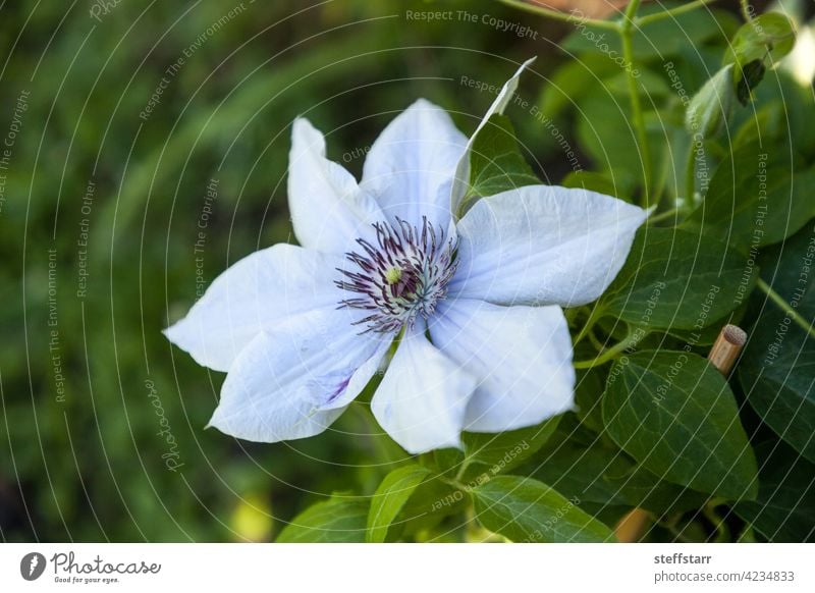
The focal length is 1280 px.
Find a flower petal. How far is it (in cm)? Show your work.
Location: (543, 247)
Opposite edges: (459, 261), (643, 220)
Apparent span = sqrt((643 - 459)^2 + (261 - 220)^2) = 189 px
True span ≈ 5.4 cm
Depth = focal length * true span / apparent span = 1280 * 5.4 / 189 = 36.6 cm
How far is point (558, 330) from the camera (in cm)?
35.4
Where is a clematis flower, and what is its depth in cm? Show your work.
Location: (405, 292)
Opposite edges: (189, 354), (642, 219)
Apparent span = sqrt((642 - 189)^2 + (354 - 219)^2) = 473 px
True span ≈ 14.2 cm
Depth = focal length * true span / apparent span = 1280 * 14.2 / 473 = 38.4 cm
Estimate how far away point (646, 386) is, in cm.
39.2
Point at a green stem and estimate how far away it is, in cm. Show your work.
Location: (610, 353)
Opposite edges: (576, 368), (646, 333)
Apparent span = sqrt((646 - 576)^2 + (368 - 333)^2) = 78 px
True span ≈ 2.4 cm
Depth = focal length * true span / apparent span = 1280 * 2.4 / 78 = 39.4 cm
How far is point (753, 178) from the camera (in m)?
0.426
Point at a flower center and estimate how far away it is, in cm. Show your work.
Location: (398, 274)
Opposite edges: (355, 322), (444, 233)
Apparent span = sqrt((444 - 355)^2 + (322 - 233)^2) = 126 px
True span ≈ 3.9 cm
Depth = focal length * true span / apparent span = 1280 * 3.9 / 126 = 39.6 cm
